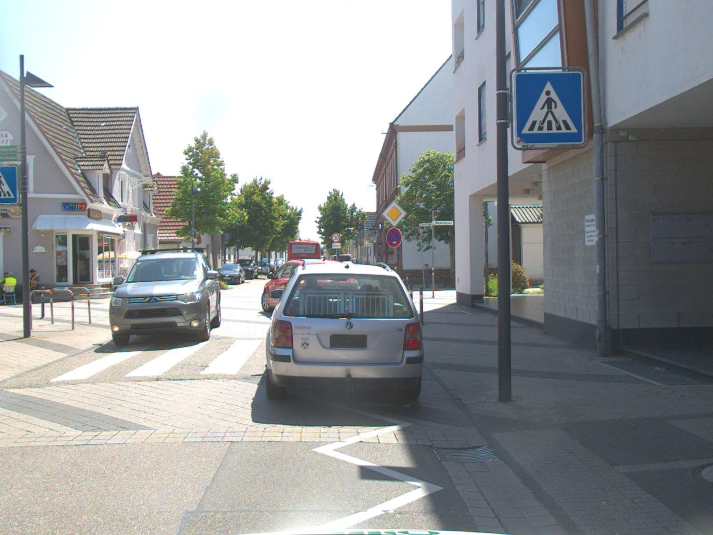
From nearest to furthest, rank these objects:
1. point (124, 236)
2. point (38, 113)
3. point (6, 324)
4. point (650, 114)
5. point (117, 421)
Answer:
point (117, 421)
point (650, 114)
point (6, 324)
point (38, 113)
point (124, 236)

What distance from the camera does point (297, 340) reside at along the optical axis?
23.2ft

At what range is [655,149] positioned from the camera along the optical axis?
34.7 feet

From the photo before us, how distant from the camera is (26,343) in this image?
560 inches

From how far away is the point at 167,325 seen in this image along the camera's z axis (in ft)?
43.4

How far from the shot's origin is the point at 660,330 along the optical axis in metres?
10.6

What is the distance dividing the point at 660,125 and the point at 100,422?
27.9ft

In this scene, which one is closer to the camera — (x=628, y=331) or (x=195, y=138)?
(x=628, y=331)

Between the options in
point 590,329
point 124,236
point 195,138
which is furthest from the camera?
point 195,138

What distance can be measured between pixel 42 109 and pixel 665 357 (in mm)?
30828

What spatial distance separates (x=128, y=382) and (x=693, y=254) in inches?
321

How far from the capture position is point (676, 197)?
10602mm

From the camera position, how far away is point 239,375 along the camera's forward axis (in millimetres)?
9476

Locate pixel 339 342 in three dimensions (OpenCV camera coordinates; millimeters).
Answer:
(-169, 704, 7070)

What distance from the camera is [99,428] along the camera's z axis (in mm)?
6698

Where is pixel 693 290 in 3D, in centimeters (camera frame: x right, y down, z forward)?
(493, 32, 1062)

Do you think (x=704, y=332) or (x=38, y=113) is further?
(x=38, y=113)

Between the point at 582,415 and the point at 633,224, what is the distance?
4587 mm

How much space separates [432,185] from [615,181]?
2618 cm

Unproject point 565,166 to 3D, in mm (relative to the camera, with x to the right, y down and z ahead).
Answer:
(3658, -1688, 12654)

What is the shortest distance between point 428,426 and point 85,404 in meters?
3.87

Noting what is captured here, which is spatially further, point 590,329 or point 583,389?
point 590,329

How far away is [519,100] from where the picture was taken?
7734 mm
